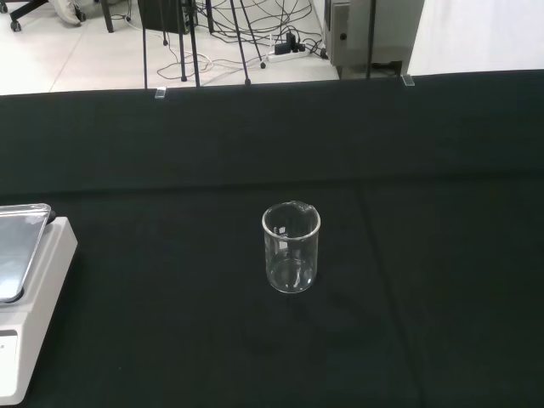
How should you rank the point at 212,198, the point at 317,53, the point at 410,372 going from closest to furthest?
the point at 410,372
the point at 212,198
the point at 317,53

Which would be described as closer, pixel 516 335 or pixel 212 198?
pixel 516 335

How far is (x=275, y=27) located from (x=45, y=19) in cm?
142.1

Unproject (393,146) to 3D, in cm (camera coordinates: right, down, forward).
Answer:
(20.1, -9.9, 88.3)

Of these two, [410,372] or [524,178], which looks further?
[524,178]

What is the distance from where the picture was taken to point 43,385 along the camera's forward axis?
1.776 ft

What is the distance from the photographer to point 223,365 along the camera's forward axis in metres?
0.56

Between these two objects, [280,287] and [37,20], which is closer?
[280,287]

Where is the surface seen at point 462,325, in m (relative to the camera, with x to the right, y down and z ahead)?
(0.218, 0.140, 0.607)

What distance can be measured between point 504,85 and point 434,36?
94.9cm

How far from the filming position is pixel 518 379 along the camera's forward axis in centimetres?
55.6

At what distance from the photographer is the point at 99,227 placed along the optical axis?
72.0cm

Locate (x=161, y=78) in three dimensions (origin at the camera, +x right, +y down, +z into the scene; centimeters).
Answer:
(-56.7, -63.8, 263.1)

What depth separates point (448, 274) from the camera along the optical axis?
666mm

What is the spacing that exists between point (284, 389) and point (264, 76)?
88.64 inches

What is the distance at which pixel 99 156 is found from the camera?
846mm

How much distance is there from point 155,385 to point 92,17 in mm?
3176

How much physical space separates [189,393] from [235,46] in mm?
2597

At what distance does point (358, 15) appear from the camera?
2.21m

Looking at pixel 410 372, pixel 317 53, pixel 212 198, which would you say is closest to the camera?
pixel 410 372

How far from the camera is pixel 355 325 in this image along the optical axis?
1.979 ft

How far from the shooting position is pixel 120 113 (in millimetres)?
949

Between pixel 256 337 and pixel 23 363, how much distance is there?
0.789ft
